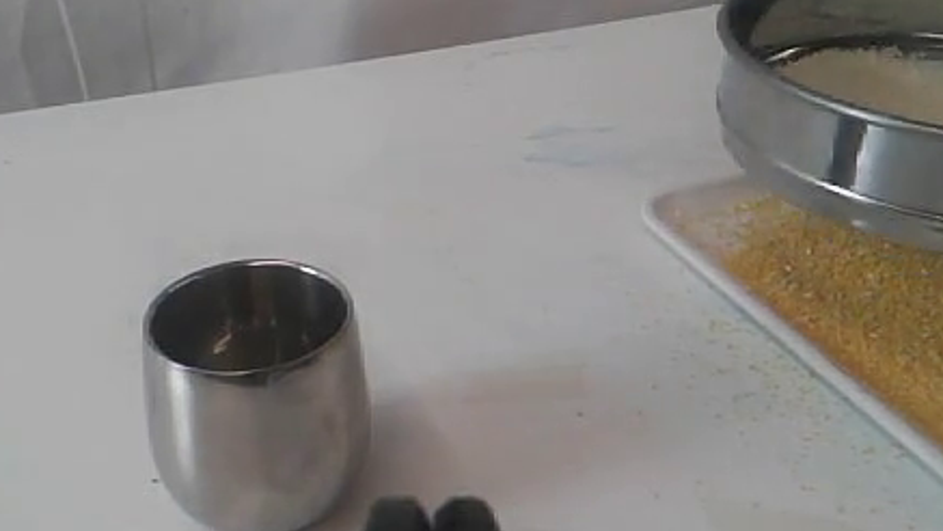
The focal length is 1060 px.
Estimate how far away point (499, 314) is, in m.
0.470
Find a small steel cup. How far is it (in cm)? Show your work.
Pixel: (255, 396)
Opposite edges: (148, 413), (366, 386)
Size in pixels = sqrt((366 - 148)^2 + (413 - 386)^2) = 220 px
Physical size ≈ 7.0 cm
Depth = focal length * physical size / size in pixels = 1060 * 7.0 / 220 = 33.7 cm
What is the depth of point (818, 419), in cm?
40.4
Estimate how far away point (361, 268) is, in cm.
50.7
